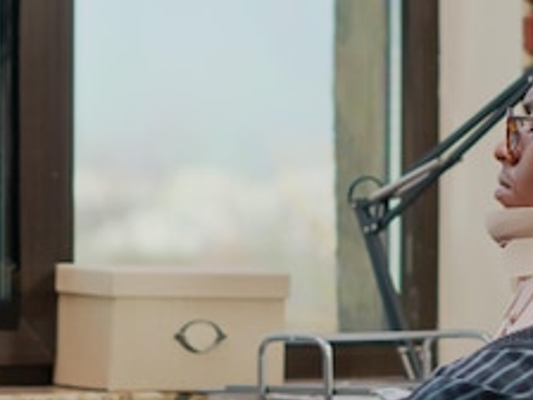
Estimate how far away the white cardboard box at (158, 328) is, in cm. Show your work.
Endpoints: (55, 322), (284, 329)
Actual span ≈ 30.2 cm
Span in the image = √((284 − 55)² + (329 − 322)²) = 229 px
Focal length ≈ 2410 px
Depth = focal length × actual span / span in the image = 2410 × 30.2 / 229 = 317.8 cm
